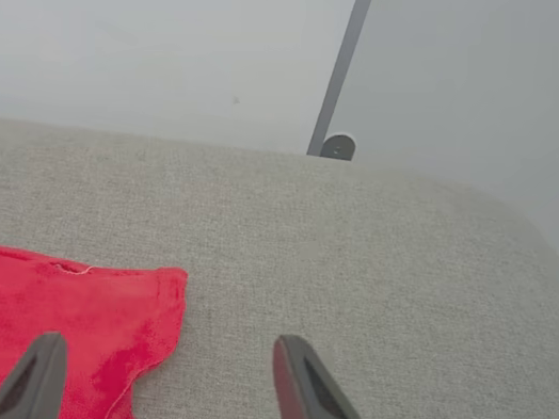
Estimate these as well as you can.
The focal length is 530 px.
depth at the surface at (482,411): 11.8 inches
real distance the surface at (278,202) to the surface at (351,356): 5.5 inches
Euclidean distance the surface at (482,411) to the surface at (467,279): 4.2 inches
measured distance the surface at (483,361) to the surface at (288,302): 4.6 inches
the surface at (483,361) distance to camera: 13.0 inches
